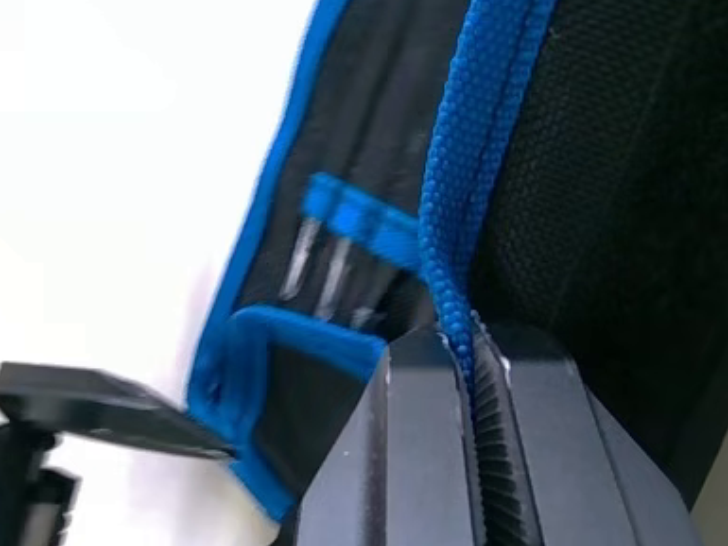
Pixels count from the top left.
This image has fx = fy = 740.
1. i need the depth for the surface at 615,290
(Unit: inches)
4.0 inches
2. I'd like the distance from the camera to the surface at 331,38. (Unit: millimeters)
227 millimeters
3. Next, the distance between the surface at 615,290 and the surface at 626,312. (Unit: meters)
0.004 meters
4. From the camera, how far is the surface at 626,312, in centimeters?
10.4 centimeters
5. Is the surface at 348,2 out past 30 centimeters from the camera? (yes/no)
No
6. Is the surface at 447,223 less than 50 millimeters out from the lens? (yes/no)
No
